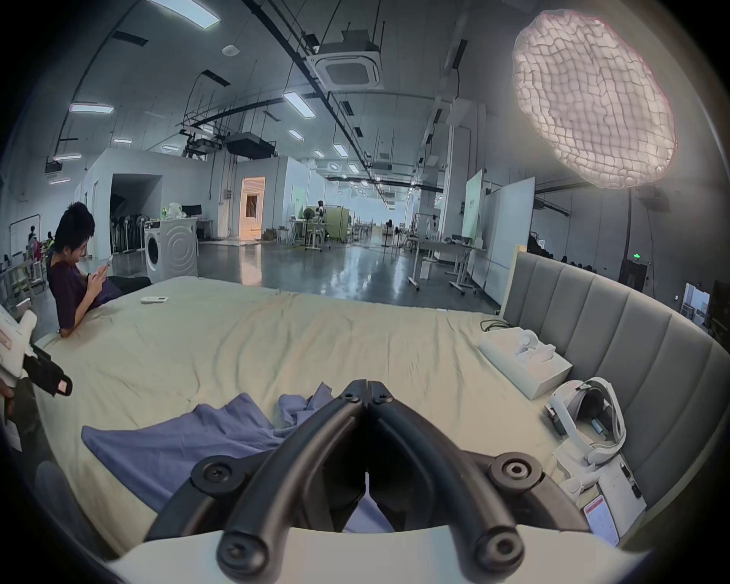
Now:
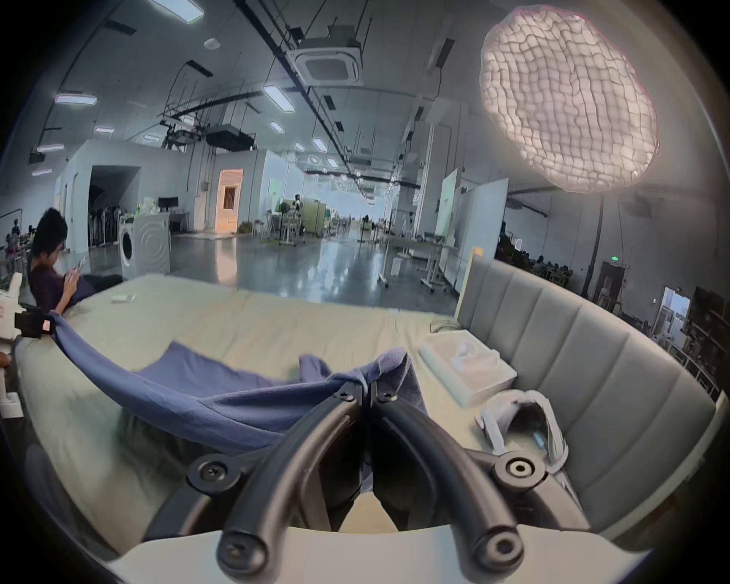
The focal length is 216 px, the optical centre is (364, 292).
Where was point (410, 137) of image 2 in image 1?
[429, 140]
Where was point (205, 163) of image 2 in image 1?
[227, 171]
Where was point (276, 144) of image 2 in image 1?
[295, 151]
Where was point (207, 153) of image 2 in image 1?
[229, 161]
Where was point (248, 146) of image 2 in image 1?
[269, 154]
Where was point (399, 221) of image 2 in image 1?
[423, 225]
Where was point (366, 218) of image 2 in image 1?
[390, 223]
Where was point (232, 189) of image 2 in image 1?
[253, 197]
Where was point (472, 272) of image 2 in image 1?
[517, 269]
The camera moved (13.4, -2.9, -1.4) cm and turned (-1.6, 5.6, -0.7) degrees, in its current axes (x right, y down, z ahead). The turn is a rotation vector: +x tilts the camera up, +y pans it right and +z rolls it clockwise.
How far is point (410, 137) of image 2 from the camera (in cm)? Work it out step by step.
In image 1: (429, 140)
Lens distortion: too large to triangulate
Depth by eye ≈ 578.3 cm
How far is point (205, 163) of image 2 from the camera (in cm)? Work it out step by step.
In image 1: (227, 171)
Lens distortion: too large to triangulate
Depth by eye ≈ 519.5 cm
